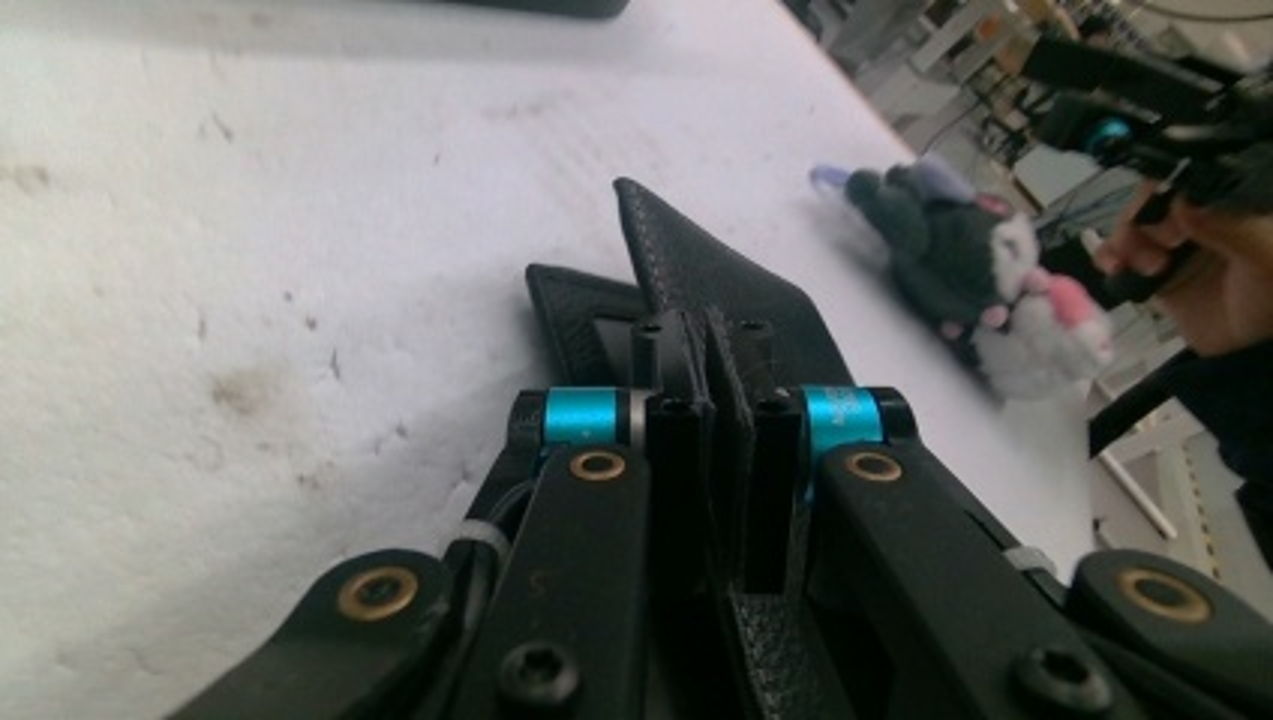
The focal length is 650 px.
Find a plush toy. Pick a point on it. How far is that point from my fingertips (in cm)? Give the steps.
Where the fingertips would meet: at (692, 403), depth ≈ 11.4 cm
Plush toy: at (1019, 319), depth ≈ 27.4 cm
Ahead = object depth − fingertip depth = 27.4 − 11.4 = 16.0 cm
Right of the fingertips ≈ 15.2 cm
Down from the fingertips ≈ -2.5 cm
Total distance = √(ahead² + right² + down²) = √(16.0² + 15.2² + (-2.5)²) = 22.2 cm
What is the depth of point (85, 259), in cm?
10.0
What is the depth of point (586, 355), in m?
0.13
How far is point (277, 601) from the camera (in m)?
0.09
